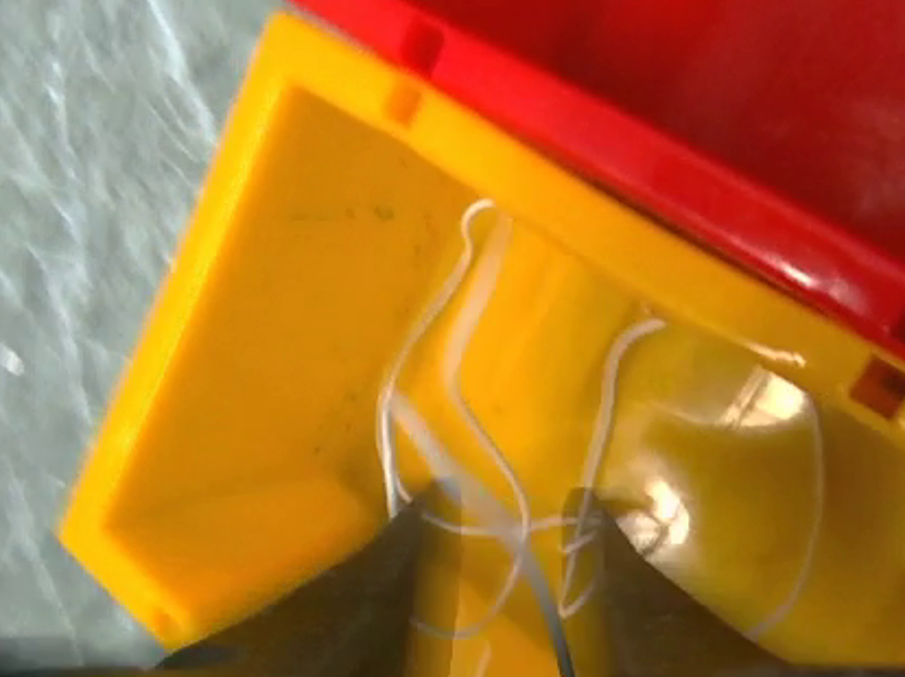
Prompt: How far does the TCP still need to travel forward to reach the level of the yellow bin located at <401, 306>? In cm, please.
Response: 7.8 cm

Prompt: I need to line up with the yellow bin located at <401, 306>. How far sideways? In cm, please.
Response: left by 3.2 cm

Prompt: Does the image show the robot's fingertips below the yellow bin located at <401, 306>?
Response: yes

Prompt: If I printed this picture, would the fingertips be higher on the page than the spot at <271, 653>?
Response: yes

